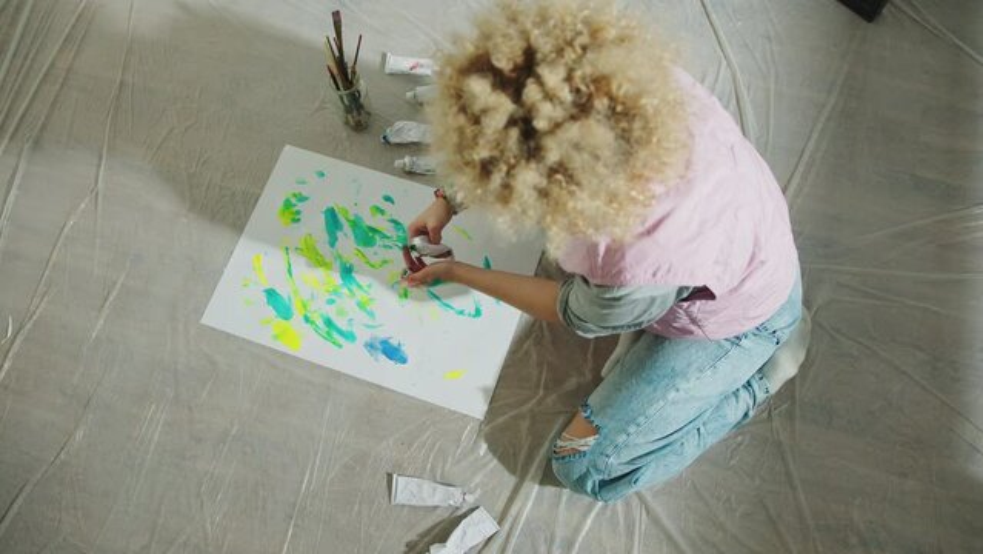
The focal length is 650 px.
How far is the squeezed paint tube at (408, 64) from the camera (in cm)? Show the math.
Edge pixels: (382, 63), (435, 67)
True span parallel to the image plane ≈ 9.5 cm
Span in the image = √((435 - 382)² + (67 - 63)²) = 53 px
Depth = focal length × true span / span in the image = 650 × 9.5 / 53 = 116.5 cm
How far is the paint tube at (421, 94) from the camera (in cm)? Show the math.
Edge pixels: (405, 96), (433, 93)
True span parallel to the image plane ≈ 5.0 cm
Span in the image = √((433 - 405)² + (96 - 93)²) = 28 px
Depth = focal length × true span / span in the image = 650 × 5.0 / 28 = 116.1 cm
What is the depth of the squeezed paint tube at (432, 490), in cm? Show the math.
Edge pixels: (389, 488), (476, 496)
True span parallel to the image plane ≈ 12.8 cm
Span in the image = √((476 - 389)² + (496 - 488)²) = 87 px
Depth = focal length × true span / span in the image = 650 × 12.8 / 87 = 95.6 cm
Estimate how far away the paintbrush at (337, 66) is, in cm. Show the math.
Edge pixels: (329, 36), (343, 91)
True span parallel to the image plane ≈ 8.7 cm
Span in the image = √((343 - 329)² + (91 - 36)²) = 57 px
Depth = focal length × true span / span in the image = 650 × 8.7 / 57 = 99.2 cm
